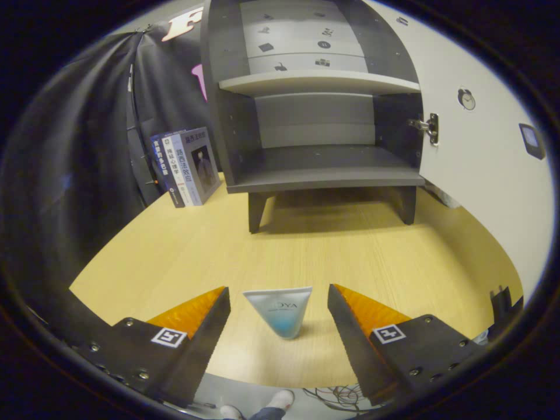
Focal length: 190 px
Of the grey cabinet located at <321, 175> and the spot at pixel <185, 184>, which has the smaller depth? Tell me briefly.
the grey cabinet located at <321, 175>
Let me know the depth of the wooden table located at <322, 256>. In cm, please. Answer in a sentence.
It's roughly 31 cm from the lens.
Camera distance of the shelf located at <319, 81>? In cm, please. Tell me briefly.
Maybe 26 cm.
